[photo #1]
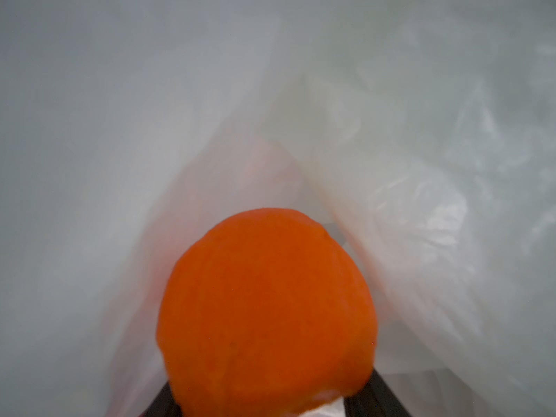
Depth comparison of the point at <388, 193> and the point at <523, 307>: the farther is the point at <388, 193>.
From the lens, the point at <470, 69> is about 0.16 meters away.
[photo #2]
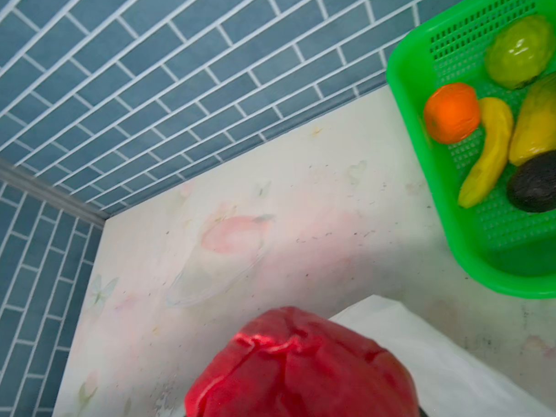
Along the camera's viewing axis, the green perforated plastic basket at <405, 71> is 0.44 meters out.
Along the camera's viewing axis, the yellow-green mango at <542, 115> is 0.34 meters out.
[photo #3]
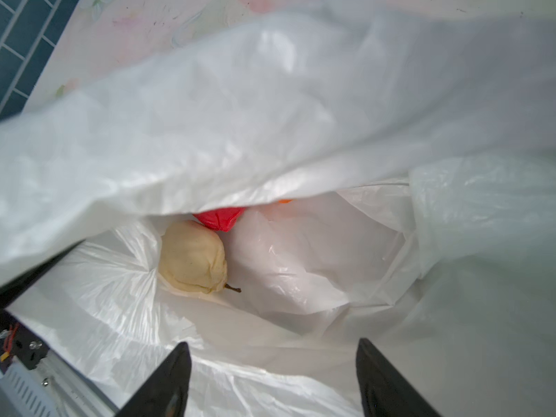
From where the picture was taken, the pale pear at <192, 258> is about 0.22 meters away.
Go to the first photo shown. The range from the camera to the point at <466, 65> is 0.16 meters.
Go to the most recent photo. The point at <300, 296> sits 0.25 meters from the camera.
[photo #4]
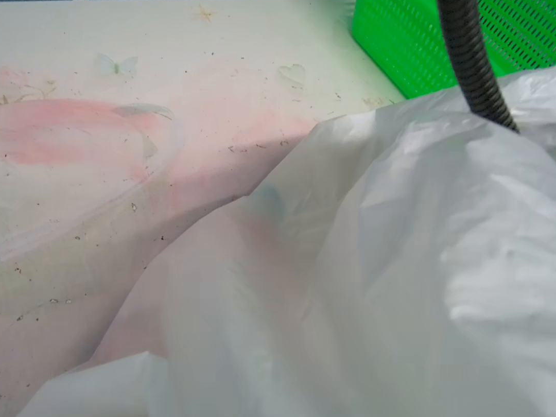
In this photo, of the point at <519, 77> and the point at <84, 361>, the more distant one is the point at <84, 361>.
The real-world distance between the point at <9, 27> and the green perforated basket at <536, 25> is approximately 0.64 meters.
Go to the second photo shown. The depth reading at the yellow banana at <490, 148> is 0.37 meters.
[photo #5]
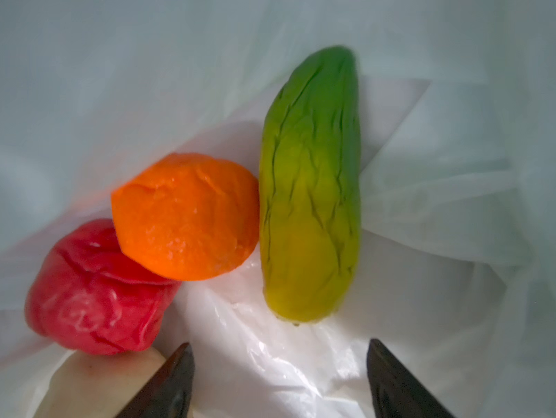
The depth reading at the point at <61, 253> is 0.11 meters.
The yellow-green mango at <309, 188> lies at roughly 0.10 meters from the camera.
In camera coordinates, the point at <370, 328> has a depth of 0.13 meters.
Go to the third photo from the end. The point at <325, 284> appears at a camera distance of 0.25 meters.
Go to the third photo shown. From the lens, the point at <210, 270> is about 0.23 meters away.
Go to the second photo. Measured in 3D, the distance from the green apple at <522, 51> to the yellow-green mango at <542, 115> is 0.09 meters.
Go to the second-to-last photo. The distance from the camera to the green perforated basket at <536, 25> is 0.51 meters.
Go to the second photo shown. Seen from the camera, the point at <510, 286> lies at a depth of 0.24 meters.
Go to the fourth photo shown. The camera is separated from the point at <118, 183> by 0.29 meters.
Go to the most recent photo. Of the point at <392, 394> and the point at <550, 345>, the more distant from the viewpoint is the point at <550, 345>.
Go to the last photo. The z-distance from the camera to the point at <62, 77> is 0.22 meters.
